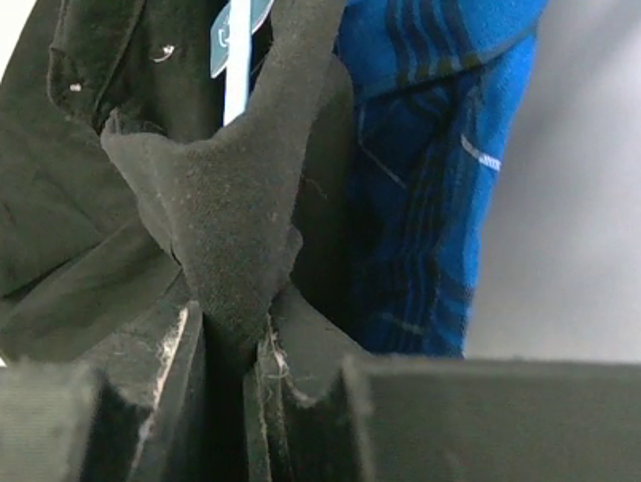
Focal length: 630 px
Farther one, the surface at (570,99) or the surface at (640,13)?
The surface at (570,99).
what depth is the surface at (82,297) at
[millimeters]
Approx. 474 mm.
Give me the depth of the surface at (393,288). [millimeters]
Approx. 287 mm.
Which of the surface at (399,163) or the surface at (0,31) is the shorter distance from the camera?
The surface at (399,163).
